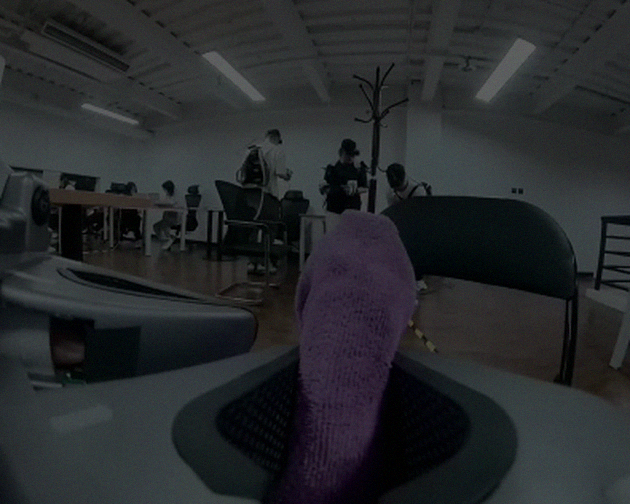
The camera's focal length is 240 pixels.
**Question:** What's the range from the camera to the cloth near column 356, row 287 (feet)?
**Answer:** It's about 0.3 feet away.

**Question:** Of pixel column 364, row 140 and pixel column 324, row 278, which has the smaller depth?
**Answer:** Pixel column 324, row 278, by the look of it.

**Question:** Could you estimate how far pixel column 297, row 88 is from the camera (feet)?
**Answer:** Roughly 11.4 feet.

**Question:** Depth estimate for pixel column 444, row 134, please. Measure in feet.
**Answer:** Somewhere near 9.9 feet.

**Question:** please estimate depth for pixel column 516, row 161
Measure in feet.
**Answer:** Pixel column 516, row 161 sits about 8.8 feet away.

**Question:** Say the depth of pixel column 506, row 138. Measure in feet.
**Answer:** Approximately 8.8 feet.

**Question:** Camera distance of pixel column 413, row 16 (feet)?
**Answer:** Maybe 5.4 feet.

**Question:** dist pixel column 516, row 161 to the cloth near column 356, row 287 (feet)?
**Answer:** It's about 13.7 feet.

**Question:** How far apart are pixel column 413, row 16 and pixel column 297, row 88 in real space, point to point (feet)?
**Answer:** 7.4 feet or so.

